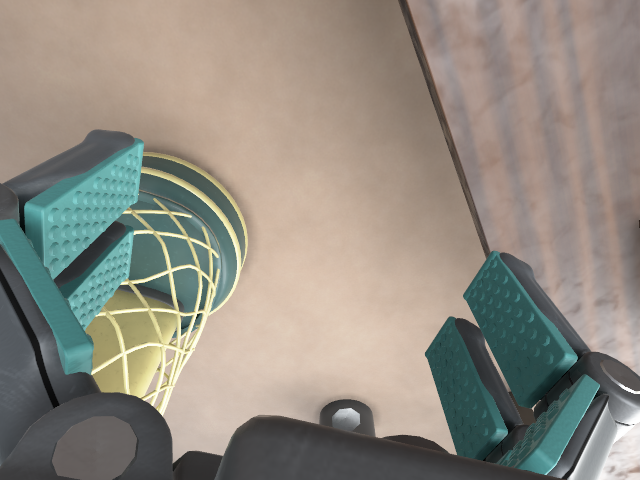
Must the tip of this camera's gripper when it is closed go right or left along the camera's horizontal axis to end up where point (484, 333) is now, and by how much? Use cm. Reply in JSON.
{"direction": "right", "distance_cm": 5.6}

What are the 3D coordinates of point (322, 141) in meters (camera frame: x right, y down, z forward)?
(0.007, -0.292, 1.190)

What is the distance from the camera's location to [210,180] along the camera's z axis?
121.4 centimetres

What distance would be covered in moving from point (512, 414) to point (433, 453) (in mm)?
101

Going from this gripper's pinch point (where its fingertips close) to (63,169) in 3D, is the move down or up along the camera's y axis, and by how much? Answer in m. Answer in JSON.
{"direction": "up", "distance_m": 0.023}

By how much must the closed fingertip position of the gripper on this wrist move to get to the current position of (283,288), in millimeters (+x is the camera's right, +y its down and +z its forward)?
(-129, 170, 1335)

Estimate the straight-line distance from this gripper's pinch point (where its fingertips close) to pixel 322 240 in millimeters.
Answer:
1228

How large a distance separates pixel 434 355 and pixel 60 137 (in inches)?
54.19

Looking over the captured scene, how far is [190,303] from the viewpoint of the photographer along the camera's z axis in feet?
4.04

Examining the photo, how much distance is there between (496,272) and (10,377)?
12.1 cm

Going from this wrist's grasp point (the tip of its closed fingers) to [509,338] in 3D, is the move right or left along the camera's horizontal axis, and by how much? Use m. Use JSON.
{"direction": "right", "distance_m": 0.058}

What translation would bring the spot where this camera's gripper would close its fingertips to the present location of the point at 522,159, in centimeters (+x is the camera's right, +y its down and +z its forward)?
(22.9, -9.7, 30.9)

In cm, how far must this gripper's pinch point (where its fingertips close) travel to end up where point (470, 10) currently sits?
35.6

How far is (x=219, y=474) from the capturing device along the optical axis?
2.7cm

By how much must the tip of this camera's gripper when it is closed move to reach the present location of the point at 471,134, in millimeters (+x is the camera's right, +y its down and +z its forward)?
(168, -121, 296)

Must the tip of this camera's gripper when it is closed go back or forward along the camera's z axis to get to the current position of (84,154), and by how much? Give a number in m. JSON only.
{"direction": "back", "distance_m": 0.040}

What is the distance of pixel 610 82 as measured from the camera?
1.322ft

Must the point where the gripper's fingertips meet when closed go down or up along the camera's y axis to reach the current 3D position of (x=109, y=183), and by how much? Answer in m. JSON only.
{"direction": "up", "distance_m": 0.022}

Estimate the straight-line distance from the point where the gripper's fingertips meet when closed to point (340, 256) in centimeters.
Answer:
126.2

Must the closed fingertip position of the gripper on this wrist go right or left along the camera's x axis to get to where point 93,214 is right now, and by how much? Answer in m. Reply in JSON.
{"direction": "left", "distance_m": 0.050}
